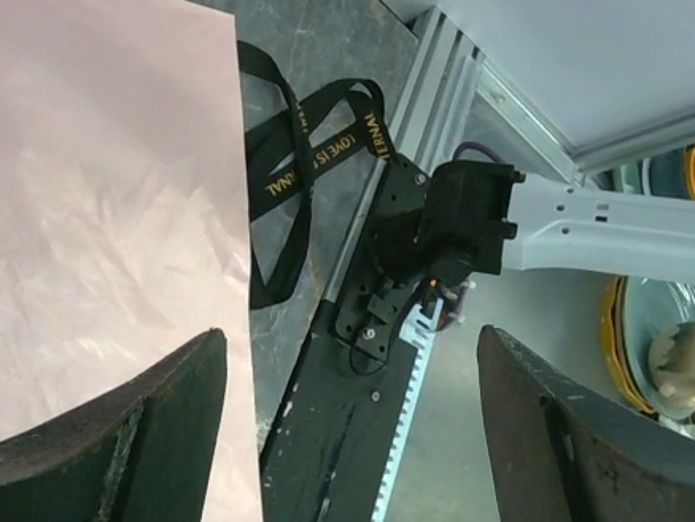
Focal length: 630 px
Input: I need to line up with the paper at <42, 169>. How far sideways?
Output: 201 mm to the left
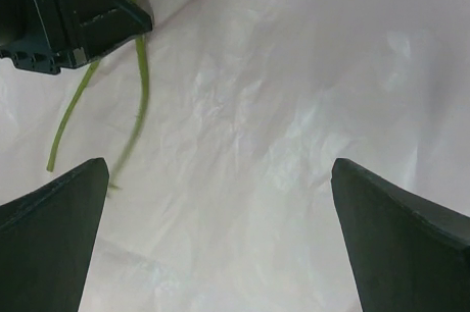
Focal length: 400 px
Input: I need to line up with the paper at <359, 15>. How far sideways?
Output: 84 mm to the right
